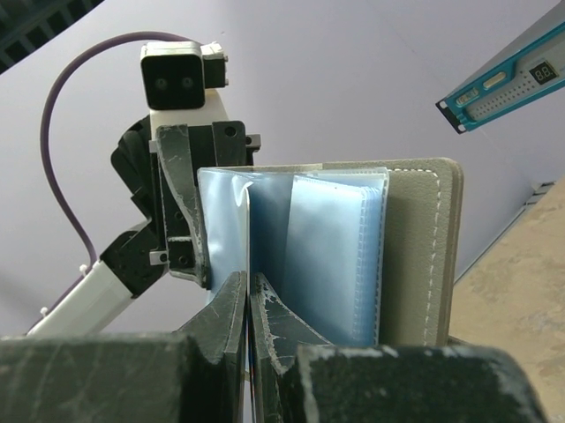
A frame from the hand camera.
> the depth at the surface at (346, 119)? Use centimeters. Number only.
81.2
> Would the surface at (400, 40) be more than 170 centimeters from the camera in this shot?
no
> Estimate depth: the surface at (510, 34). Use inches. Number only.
26.3
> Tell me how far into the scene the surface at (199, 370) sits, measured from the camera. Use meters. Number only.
0.038
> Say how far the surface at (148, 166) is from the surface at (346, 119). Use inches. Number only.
21.9
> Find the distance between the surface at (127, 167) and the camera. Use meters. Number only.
0.348
